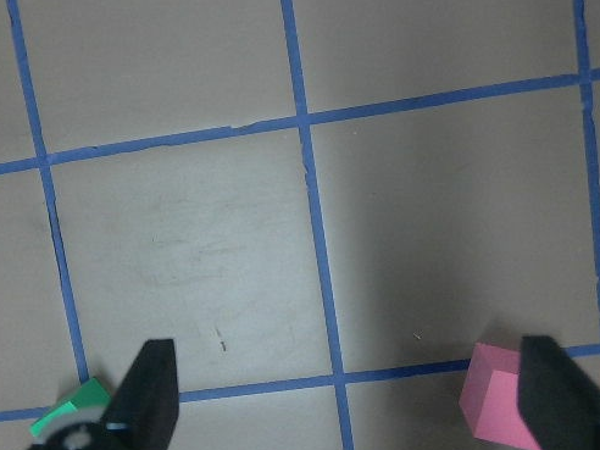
Along the camera's viewing axis, the point at (x=443, y=233) is 49.9 centimetres out.
Measured point to point, the point at (x=79, y=287) and the point at (x=496, y=237) are 37.9 centimetres apart.
The camera sees the point at (x=238, y=215) at a depth of 51.0 centimetres.
The estimated distance from the point at (x=221, y=376) to the point at (x=523, y=44) is 39.5 centimetres.
A straight line from the point at (x=443, y=233) to the point at (x=238, y=215) would be 18.1 centimetres long.
In this image, the depth of the point at (x=523, y=44) is roughly 47.1 centimetres.
Along the camera's viewing axis, the point at (x=79, y=287) is 53.0 centimetres out.
